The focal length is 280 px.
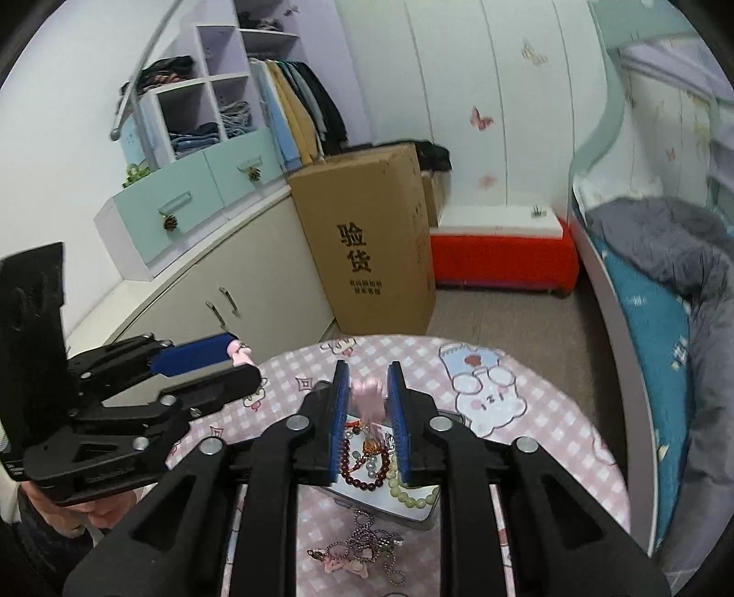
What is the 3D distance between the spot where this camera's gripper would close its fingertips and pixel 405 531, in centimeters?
17.7

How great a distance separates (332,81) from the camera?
1.190 meters

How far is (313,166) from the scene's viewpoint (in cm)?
106.5

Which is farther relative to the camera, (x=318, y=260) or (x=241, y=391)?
(x=318, y=260)

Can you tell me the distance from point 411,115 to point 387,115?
134mm

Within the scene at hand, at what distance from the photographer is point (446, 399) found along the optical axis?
11.17 inches

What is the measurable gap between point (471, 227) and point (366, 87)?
95.8 centimetres

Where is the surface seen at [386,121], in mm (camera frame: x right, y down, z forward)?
(114, -981, 1340)

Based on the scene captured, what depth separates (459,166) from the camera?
1.373 meters

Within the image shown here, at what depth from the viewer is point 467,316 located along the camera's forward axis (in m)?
1.358

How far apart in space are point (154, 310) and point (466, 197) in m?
1.552

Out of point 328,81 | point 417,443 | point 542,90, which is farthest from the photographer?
point 328,81

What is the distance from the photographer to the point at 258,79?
2.918 ft

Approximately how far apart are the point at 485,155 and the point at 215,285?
4.610 feet

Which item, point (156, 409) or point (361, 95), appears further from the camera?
point (361, 95)

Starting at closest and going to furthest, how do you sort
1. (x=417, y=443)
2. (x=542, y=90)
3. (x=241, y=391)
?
(x=417, y=443) → (x=241, y=391) → (x=542, y=90)

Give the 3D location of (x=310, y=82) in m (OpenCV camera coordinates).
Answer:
(-0.278, -1.078, 1.091)

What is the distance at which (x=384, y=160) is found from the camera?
32.59 inches

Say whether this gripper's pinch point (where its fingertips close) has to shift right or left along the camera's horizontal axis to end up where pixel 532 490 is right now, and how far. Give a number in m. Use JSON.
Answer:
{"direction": "right", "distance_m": 0.038}

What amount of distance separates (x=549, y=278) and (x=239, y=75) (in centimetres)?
171.2

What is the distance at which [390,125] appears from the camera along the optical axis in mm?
1353

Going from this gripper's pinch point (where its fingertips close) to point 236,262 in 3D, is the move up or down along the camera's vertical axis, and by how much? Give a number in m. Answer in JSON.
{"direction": "up", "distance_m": 0.158}

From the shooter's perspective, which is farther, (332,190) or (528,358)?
(528,358)

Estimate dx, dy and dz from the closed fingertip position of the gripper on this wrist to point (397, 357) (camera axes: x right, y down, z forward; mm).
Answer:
(38, 36, 222)

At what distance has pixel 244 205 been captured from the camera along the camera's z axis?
98.2 cm

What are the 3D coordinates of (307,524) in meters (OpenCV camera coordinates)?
(-0.056, 0.214, 0.204)

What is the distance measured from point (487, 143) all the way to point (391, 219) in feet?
2.662
